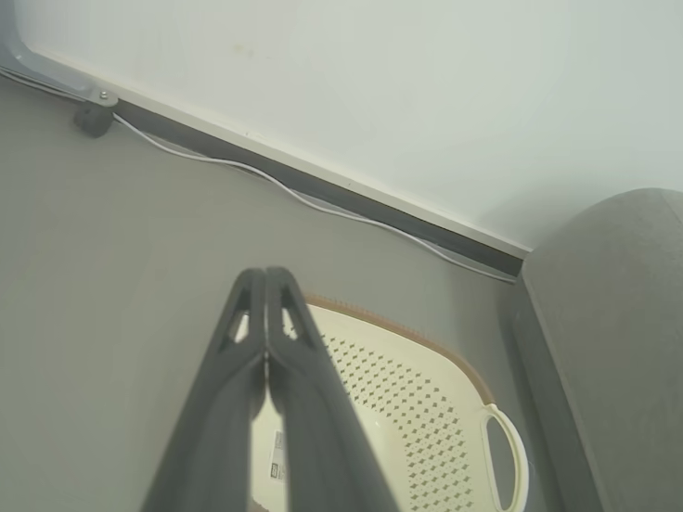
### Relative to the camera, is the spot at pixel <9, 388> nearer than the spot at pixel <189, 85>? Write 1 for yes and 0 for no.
1

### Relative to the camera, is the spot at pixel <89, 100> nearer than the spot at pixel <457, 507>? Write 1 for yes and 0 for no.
0

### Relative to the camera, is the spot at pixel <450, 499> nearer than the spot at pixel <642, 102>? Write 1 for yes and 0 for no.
1

